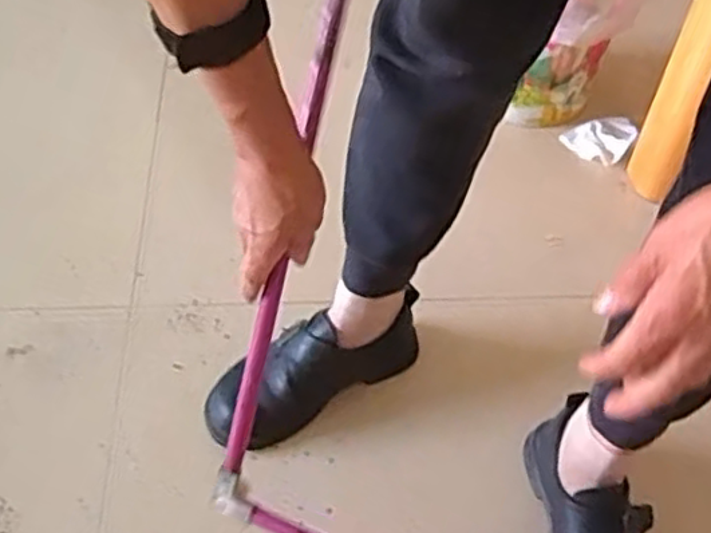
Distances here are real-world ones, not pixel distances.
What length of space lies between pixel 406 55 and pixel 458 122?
0.086 m

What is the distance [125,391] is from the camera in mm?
913

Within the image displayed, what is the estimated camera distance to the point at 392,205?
74.6 cm

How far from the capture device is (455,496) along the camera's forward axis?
2.742 feet

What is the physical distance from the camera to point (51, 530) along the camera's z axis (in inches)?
31.71

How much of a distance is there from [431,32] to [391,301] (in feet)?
1.182

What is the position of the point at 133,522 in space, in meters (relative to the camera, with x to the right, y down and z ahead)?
(-0.222, 0.256, 0.807)

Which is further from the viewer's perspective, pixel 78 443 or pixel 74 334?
pixel 74 334

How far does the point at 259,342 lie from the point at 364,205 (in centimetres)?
20.0

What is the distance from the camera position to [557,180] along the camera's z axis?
1264 millimetres

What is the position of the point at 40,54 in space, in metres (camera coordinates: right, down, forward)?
(-0.640, -0.431, 1.680)

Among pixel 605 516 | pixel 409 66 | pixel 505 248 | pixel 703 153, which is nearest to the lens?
pixel 703 153

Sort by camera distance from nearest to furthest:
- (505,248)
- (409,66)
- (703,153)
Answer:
(703,153)
(409,66)
(505,248)

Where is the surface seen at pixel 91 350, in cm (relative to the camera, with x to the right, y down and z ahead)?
(-30.7, 9.8, 94.8)

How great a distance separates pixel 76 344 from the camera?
0.950m

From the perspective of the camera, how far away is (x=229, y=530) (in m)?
0.800

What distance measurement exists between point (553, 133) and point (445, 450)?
630 millimetres

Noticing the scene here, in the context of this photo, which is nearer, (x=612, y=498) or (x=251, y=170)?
(x=251, y=170)

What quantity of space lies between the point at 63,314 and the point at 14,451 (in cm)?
18.1

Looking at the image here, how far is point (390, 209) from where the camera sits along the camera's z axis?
750 mm

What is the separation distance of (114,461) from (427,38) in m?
0.545

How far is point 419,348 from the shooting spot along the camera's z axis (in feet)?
3.163

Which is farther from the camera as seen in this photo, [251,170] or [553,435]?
[553,435]
